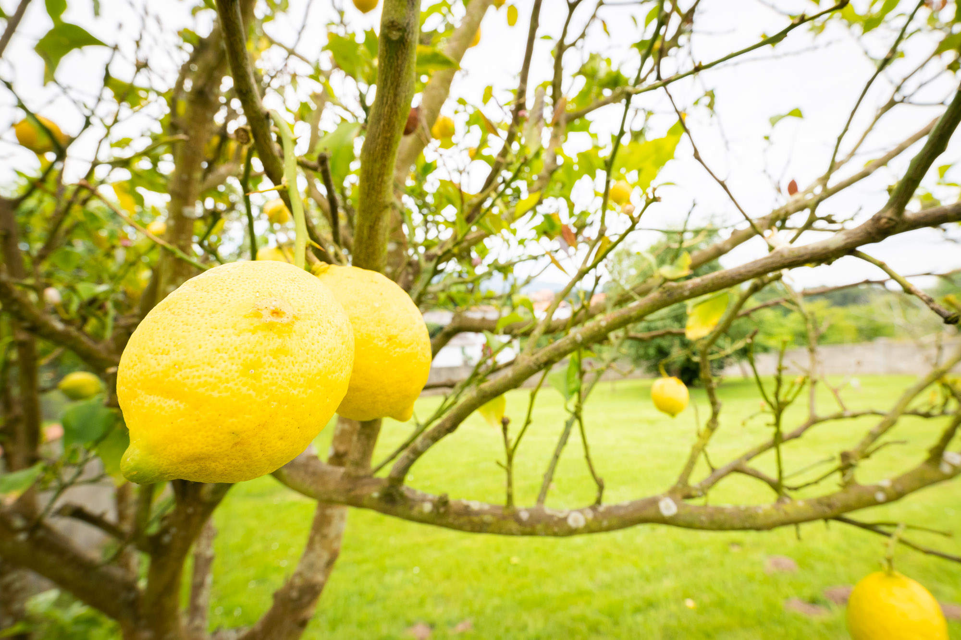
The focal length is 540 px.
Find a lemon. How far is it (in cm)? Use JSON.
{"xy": [232, 375], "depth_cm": 18.7}
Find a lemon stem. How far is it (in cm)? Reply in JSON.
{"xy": [293, 187], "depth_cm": 23.4}
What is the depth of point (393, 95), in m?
0.26
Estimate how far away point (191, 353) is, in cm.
18.5
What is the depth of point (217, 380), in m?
0.19
